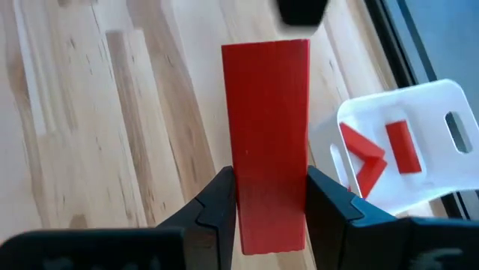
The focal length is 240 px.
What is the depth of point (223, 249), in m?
0.078
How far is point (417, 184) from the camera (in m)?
0.359
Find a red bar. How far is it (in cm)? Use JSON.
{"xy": [265, 67], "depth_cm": 8.0}
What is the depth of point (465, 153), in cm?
32.4
